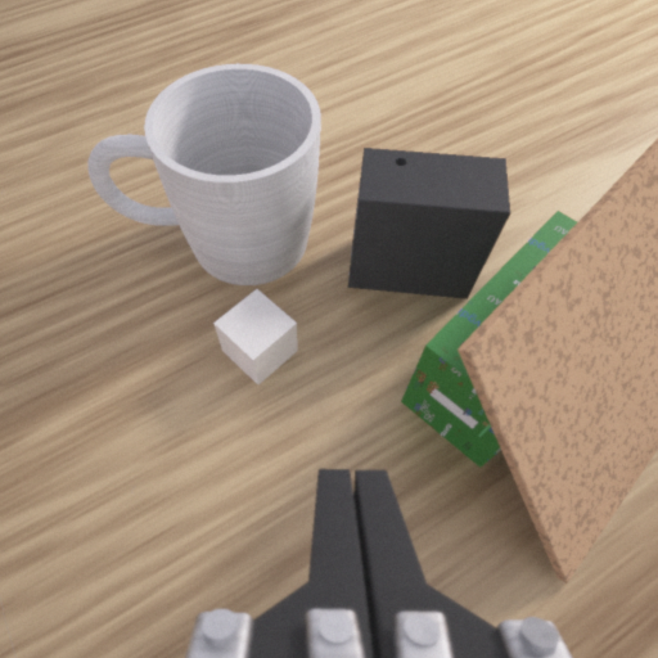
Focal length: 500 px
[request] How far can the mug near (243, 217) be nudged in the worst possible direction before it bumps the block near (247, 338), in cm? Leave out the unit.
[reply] 1.9
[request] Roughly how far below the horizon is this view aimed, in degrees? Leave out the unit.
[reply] 59
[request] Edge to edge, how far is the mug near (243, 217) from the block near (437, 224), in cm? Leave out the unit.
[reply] 2.1
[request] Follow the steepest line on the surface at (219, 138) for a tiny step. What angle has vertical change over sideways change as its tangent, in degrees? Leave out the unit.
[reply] 86
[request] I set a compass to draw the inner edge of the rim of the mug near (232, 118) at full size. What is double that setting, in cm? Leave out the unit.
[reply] 7.1
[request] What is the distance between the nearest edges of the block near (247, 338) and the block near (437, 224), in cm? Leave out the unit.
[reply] 4.8
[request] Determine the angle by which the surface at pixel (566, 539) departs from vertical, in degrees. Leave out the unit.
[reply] 41
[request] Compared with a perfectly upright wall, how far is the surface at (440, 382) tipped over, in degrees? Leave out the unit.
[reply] 0
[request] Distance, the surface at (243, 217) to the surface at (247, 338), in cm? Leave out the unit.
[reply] 5.5
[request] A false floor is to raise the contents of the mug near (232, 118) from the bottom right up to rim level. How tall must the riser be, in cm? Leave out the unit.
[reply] 7.7
